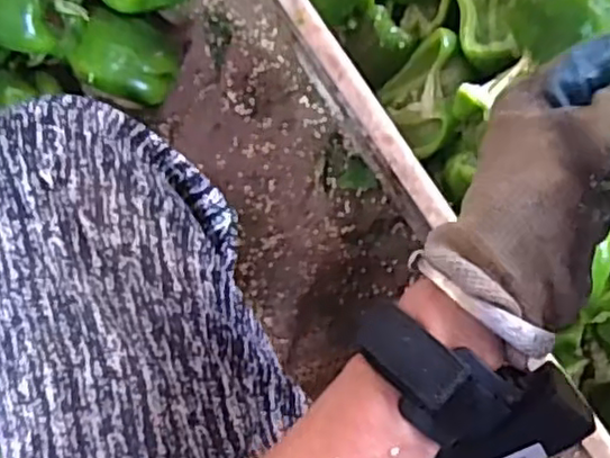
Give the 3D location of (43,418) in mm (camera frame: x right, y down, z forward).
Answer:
(-125, 91, 353)

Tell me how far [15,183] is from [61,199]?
24 millimetres

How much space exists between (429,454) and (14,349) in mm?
208

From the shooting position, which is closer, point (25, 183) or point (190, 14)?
point (25, 183)

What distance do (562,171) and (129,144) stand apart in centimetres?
24.9

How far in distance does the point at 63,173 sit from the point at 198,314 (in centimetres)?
10.0

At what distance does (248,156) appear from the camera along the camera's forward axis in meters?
0.774

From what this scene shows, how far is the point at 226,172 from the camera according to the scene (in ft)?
2.539

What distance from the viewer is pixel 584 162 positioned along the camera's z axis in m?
0.264

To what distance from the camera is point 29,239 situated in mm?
372

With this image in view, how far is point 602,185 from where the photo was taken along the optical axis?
0.266 m

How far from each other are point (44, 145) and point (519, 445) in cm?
27.1

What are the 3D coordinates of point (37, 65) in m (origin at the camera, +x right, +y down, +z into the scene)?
(-0.273, -0.165, 0.789)

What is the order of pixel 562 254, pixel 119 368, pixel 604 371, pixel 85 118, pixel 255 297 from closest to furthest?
pixel 562 254
pixel 119 368
pixel 85 118
pixel 604 371
pixel 255 297

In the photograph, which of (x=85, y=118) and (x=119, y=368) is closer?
(x=119, y=368)

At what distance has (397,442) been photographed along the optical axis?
0.277 metres

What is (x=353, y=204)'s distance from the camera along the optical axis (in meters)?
0.750

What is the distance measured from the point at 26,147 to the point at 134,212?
0.061 m

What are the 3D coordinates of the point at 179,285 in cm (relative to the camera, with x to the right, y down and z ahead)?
(-6.8, 3.1, 40.2)

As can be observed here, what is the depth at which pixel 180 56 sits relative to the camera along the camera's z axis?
78.8 centimetres

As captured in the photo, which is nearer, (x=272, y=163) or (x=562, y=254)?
(x=562, y=254)

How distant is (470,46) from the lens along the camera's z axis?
536 mm

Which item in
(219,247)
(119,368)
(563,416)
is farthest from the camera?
(219,247)
